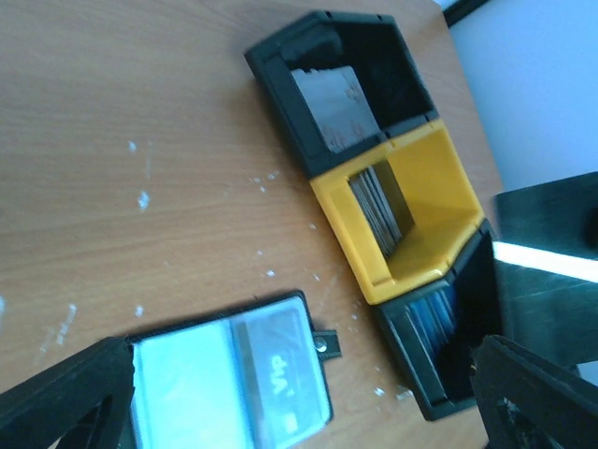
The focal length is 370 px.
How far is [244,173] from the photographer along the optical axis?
0.301 metres

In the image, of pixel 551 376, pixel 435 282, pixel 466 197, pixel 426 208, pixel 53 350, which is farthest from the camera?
pixel 426 208

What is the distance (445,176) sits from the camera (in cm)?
40.3

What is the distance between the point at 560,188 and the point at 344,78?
1.008 feet

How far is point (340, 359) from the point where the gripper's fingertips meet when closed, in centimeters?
23.7

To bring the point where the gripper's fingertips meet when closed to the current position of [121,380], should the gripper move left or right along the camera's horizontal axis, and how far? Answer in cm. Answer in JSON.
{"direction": "left", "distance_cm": 4.5}

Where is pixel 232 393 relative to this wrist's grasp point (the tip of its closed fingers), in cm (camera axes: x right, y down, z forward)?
(-4.2, 7.2, 13.7)

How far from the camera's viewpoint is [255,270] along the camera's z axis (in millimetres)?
283

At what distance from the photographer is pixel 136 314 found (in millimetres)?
219

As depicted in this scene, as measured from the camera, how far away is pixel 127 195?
234 millimetres

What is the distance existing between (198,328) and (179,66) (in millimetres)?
201

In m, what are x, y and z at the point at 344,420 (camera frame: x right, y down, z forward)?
(0.040, 0.160, 0.299)

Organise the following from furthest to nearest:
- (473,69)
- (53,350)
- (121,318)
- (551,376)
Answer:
(473,69)
(121,318)
(53,350)
(551,376)

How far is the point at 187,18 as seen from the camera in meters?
0.305

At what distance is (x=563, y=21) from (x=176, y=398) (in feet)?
2.772

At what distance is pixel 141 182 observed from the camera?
0.243 m

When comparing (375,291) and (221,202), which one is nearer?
(221,202)

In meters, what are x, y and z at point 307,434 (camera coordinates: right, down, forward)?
(0.008, 0.148, 0.258)

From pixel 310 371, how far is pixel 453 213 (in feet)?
0.808

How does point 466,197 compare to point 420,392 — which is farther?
point 466,197

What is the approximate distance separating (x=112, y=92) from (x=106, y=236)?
101 millimetres

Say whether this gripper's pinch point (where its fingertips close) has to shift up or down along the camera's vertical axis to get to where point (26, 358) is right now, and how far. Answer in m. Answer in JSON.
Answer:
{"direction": "down", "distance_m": 0.031}

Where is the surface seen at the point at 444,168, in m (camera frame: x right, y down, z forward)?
(0.163, -0.063, 0.401)

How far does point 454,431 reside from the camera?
39.3cm

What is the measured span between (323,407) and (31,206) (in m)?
0.234

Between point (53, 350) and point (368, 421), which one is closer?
point (53, 350)

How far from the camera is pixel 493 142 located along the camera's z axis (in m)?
0.750
